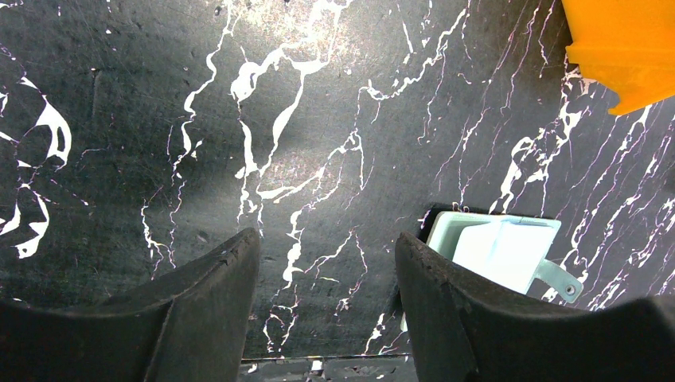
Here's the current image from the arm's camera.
What is the distance between the camera and the spot at (40, 313)?
4.1 centimeters
is the spot at (87, 257) behind the spot at (553, 126) depth-wise
no
So how much further back is the spot at (455, 196) than the spot at (439, 102), then?
3.9 centimeters
what depth is the spot at (263, 62) at
17.5 centimeters
What depth does the camera see the spot at (111, 271) at?
18.7 centimeters
what is distance between the spot at (111, 271) and the spot at (87, 257)
1.5 centimeters
distance the spot at (263, 62) and the spot at (40, 313)
15.7 centimeters
